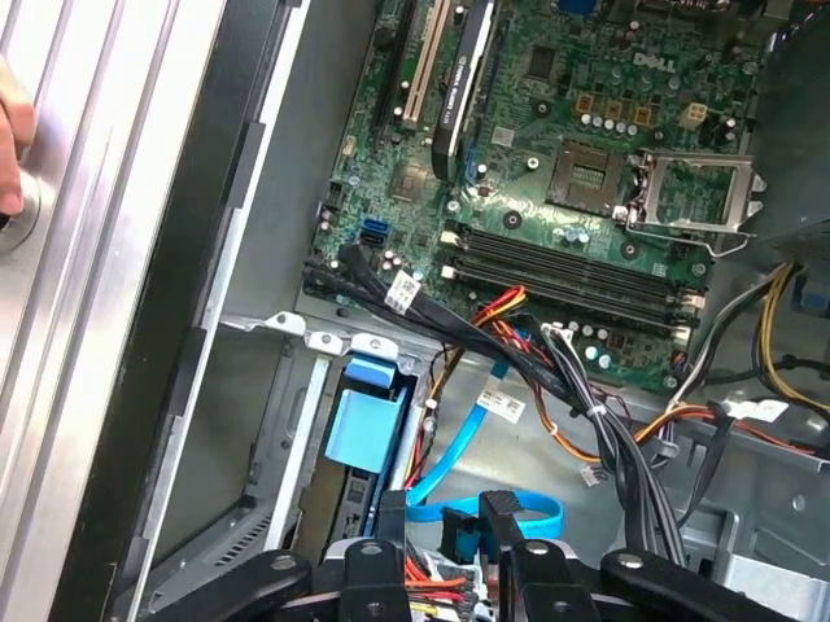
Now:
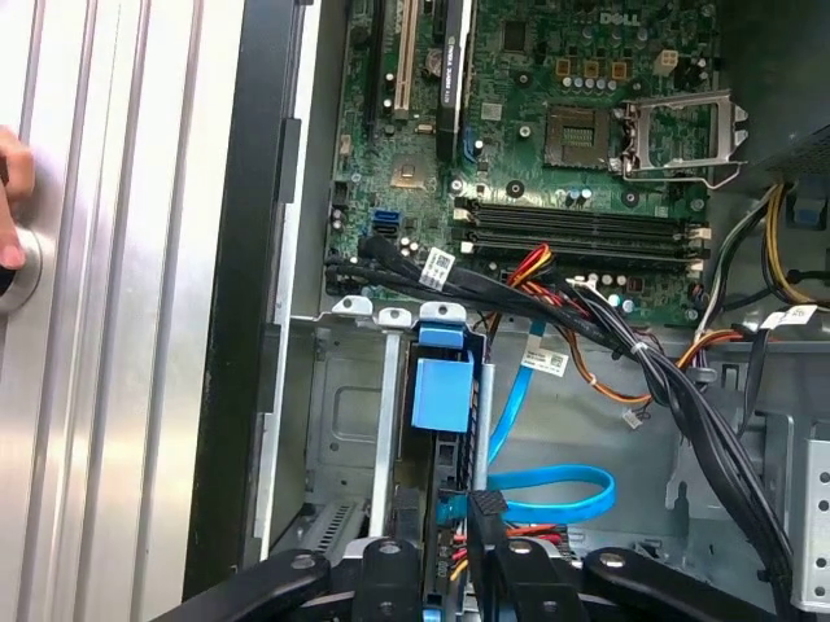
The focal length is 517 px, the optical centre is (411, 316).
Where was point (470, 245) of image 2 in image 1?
[451, 271]
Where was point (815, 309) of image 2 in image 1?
[786, 407]
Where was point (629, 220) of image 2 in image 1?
[623, 273]
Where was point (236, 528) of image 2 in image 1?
[125, 524]
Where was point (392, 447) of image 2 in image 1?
[301, 473]
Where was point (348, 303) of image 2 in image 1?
[282, 319]
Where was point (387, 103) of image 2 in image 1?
[397, 110]
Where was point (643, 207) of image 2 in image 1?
[642, 262]
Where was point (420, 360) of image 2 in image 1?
[346, 391]
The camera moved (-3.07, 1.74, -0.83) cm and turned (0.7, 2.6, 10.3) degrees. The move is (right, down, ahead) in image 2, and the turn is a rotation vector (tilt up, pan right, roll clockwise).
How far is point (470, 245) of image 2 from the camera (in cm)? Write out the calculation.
Same point in image 1: (451, 271)
Lens distortion: small
With the camera's turn undone = (451, 271) rotated by (-0.7, -2.6, -10.3) degrees = (419, 273)
Shift in x = 419 - 470 = -51 px
Pixels from centre = 419 - 411 = 8 px
Depth = (focal length * move right - pixels from centre * move ahead) / shift = (517 * (-3.07) - 8 * (-0.83)) / (-51) = (-1587.19 - (-6.64)) / (-51) = -1580.55 / (-51) = 31.0 cm
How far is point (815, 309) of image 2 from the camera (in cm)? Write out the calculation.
Same point in image 1: (786, 407)
Lens distortion: small
With the camera's turn undone = (786, 407) rotated by (-0.7, -2.6, -10.3) degrees = (762, 346)
Shift in x = 762 - 815 = -53 px
Pixels from centre = 762 - 411 = 351 px
Depth = (focal length * move right - pixels from centre * move ahead) / shift = (517 * (-3.07) - 351 * (-0.83)) / (-53) = (-1587.19 - (-291.33)) / (-53) = -1295.86 / (-53) = 24.5 cm
